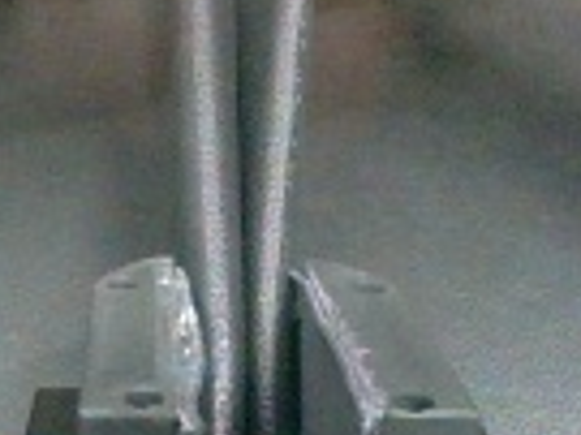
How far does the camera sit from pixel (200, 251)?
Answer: I'd estimate 11.0 centimetres.
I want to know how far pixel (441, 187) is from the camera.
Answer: Somewhere near 17.6 centimetres.
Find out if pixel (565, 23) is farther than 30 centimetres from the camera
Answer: no
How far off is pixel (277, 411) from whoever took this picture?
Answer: Maybe 10.0 centimetres.
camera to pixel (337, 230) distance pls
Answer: Depth: 16.5 centimetres.
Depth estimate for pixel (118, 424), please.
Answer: Estimated at 7.8 centimetres.
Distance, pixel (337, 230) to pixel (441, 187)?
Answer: Straight line: 2.3 centimetres.
